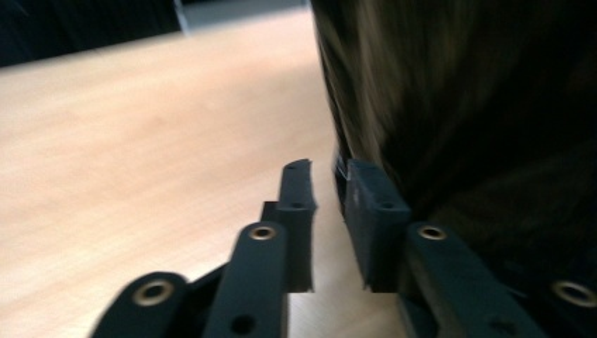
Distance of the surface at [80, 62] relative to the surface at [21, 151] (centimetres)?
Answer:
19.3 centimetres
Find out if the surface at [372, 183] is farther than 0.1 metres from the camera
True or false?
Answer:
false
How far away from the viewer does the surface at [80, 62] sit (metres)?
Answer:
0.392 metres
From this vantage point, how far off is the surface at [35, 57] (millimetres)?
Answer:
1128 millimetres
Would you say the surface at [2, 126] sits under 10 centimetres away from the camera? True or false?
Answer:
false
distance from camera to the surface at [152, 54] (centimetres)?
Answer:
40.2 centimetres
